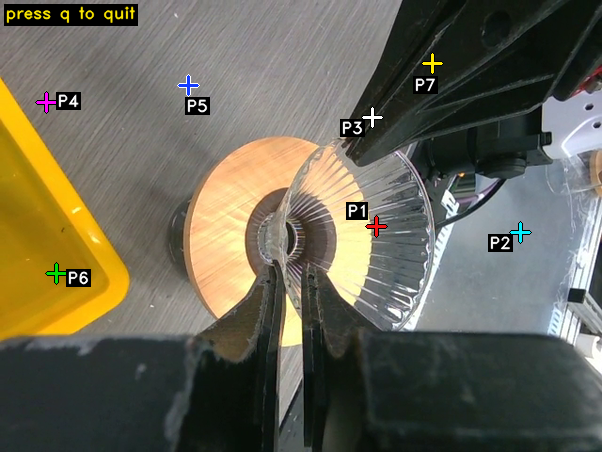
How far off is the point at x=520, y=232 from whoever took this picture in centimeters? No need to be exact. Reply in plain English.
62 cm.
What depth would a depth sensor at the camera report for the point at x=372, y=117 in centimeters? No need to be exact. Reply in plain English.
15 cm or so.
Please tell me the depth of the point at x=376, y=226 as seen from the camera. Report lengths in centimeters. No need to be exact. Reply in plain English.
21 cm or so.
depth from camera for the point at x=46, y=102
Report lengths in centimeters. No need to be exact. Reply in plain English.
27 cm, roughly.
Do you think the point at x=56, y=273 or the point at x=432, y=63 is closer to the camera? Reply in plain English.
The point at x=432, y=63 is the nearer one.
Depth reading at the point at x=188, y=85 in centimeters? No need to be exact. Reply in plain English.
It's roughly 32 cm from the lens.
